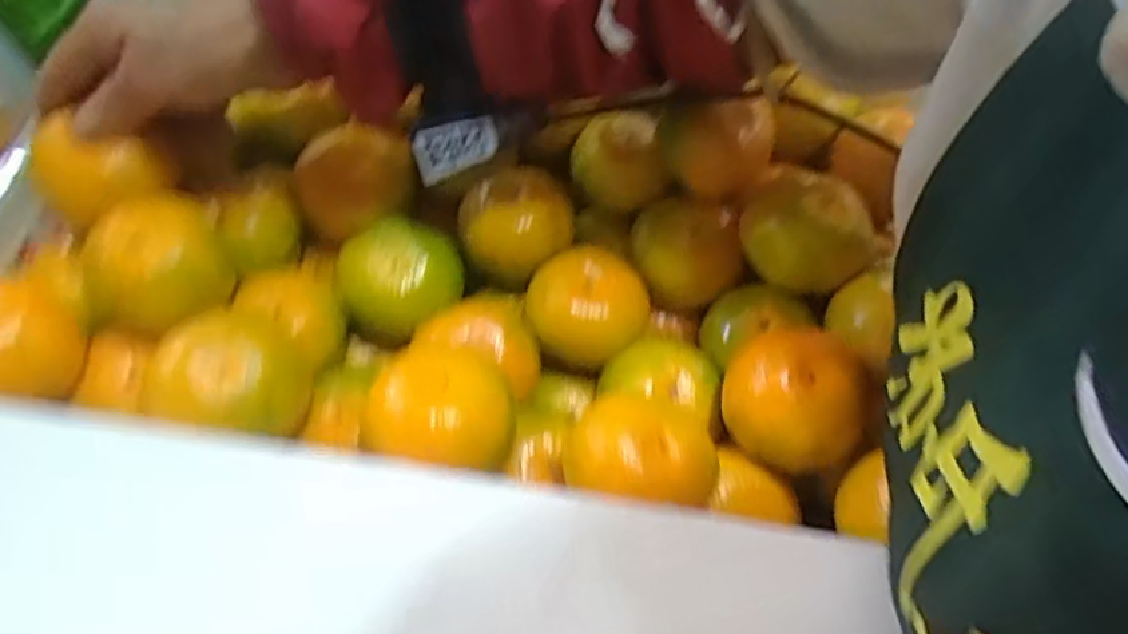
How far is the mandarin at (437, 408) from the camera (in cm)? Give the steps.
Endpoints: (362, 415), (514, 415)
Real span: about 6.8 cm
Span in the image = 514 - 362 = 152 px
Focal length: about 800 px
Distance from the camera = focal length * real span / span in the image = 800 * 6.8 / 152 = 35.8 cm
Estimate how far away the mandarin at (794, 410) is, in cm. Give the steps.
Endpoints: (794, 327), (794, 475)
Real span: about 7.0 cm
Span in the image = 475 - 327 = 148 px
Distance from the camera = focal length * real span / span in the image = 800 * 7.0 / 148 = 37.8 cm
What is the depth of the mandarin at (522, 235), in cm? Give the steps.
Endpoints: (517, 166), (517, 289)
Real span: about 6.8 cm
Span in the image = 289 - 166 = 123 px
Distance from the camera = focal length * real span / span in the image = 800 * 6.8 / 123 = 44.2 cm
